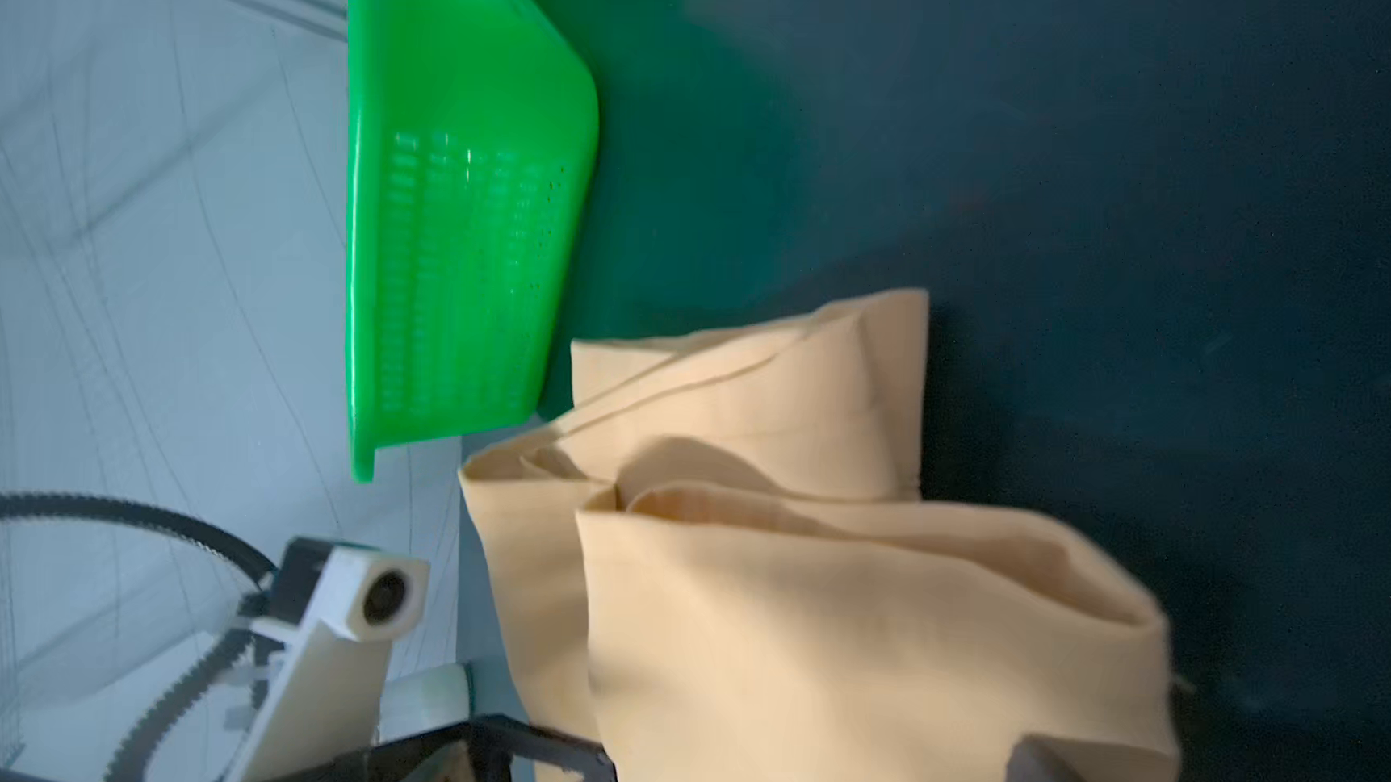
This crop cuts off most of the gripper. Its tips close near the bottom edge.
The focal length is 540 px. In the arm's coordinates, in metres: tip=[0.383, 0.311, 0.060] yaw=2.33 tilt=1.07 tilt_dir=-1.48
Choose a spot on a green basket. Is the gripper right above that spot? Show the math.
Green basket: at (471, 85)
Where the gripper would land: (865, 732)
Error right in the image: about -0.138 m
Error up in the image: about 0.201 m
Image right, in the arm's axes = (cos(yaw), sin(yaw)) = (cos(2.33), sin(2.33)) = (-0.688, 0.725)
Image up, in the arm's axes = (-sin(yaw), cos(yaw)) = (-0.725, -0.688)
Move = error right * image right + error up * image up = -0.138 * (-0.688, 0.725) + 0.201 * (-0.725, -0.688) = (-0.051, -0.238) m
Target = tip + move = (0.383, 0.311) + (-0.051, -0.238) = (0.332, 0.073) m
Length of the move = sqrt((-0.051)^2 + (-0.238)^2) = 0.243 m
Lined up (within 0.02 m)? 0.243 >= 0.02, so no
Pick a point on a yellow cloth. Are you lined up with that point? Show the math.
Yellow cloth: at (810, 644)
Where the gripper would land: (865, 732)
Error right in the image: about -0.010 m
Error up in the image: about 0.016 m
Image right, in the arm's axes = (cos(yaw), sin(yaw)) = (cos(2.33), sin(2.33)) = (-0.688, 0.725)
Image up, in the arm's axes = (-sin(yaw), cos(yaw)) = (-0.725, -0.688)
Move = error right * image right + error up * image up = -0.010 * (-0.688, 0.725) + 0.016 * (-0.725, -0.688) = (-0.005, -0.018) m
Target = tip + move = (0.383, 0.311) + (-0.005, -0.018) = (0.378, 0.293) m
Length of the move = sqrt((-0.005)^2 + (-0.018)^2) = 0.019 m
Lined up (within 0.02 m)? 0.019 < 0.02, so yes
